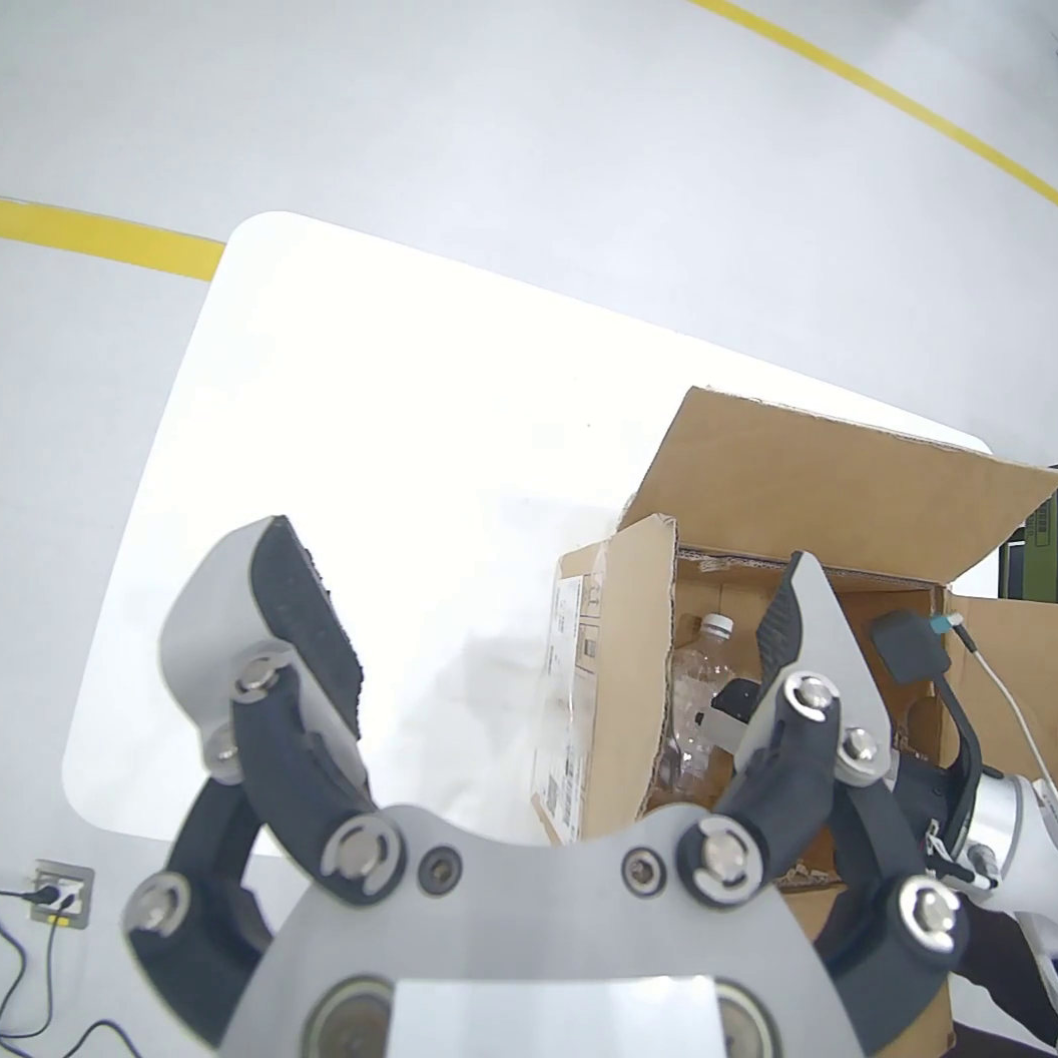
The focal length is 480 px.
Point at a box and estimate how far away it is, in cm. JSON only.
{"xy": [744, 483], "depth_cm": 29.6}
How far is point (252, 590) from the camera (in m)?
0.087
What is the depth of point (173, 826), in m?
0.381
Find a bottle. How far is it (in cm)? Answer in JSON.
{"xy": [699, 670], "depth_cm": 43.2}
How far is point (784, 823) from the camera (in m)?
0.067
